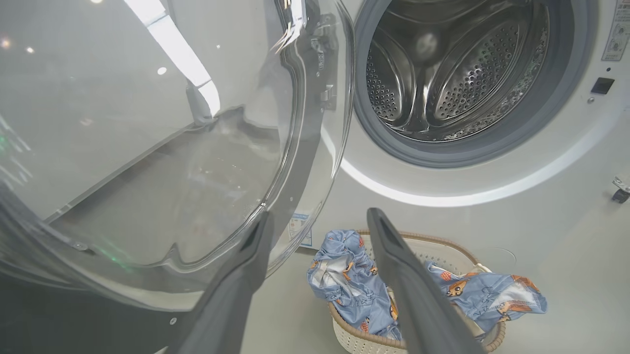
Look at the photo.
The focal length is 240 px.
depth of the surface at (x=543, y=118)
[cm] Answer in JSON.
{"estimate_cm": 36}
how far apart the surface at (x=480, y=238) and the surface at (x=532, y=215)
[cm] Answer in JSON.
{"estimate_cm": 10}
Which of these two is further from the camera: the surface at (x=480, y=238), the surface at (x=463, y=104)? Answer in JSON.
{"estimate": "surface at (x=463, y=104)"}
